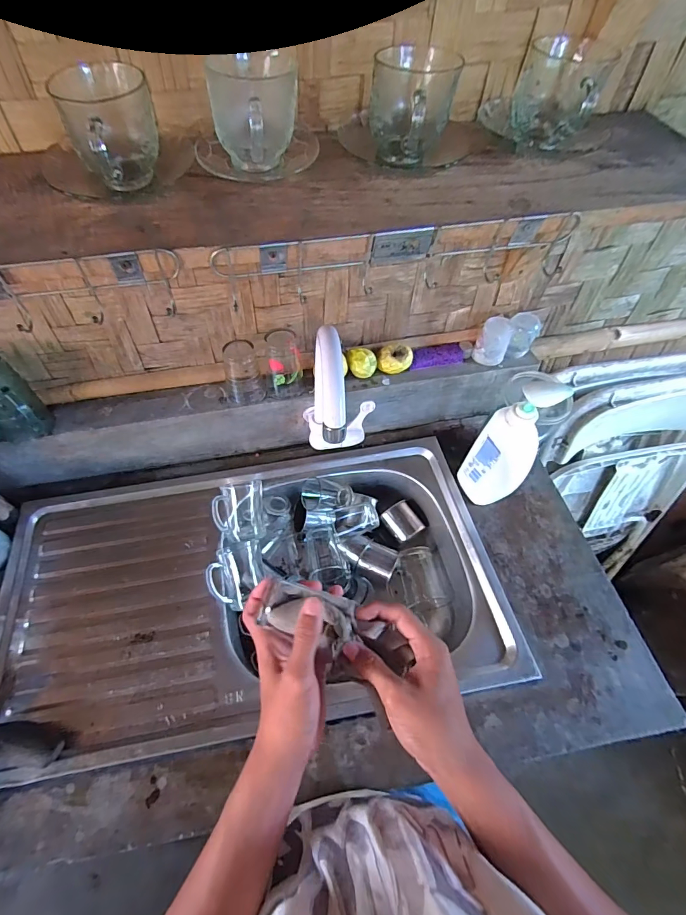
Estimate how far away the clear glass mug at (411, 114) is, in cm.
37.9
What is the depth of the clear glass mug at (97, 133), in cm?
34.9
